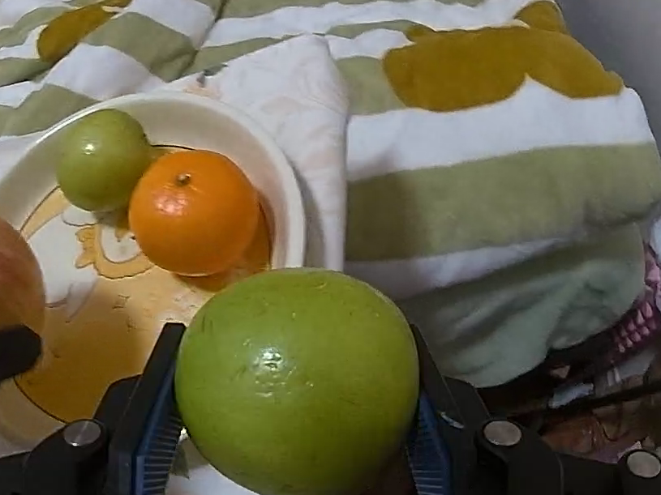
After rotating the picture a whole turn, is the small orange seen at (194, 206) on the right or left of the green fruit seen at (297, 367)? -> left
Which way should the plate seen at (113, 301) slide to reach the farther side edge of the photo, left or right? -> right
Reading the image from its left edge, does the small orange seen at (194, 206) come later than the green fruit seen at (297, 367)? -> no
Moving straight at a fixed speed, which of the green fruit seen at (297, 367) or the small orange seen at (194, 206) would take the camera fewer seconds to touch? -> the green fruit
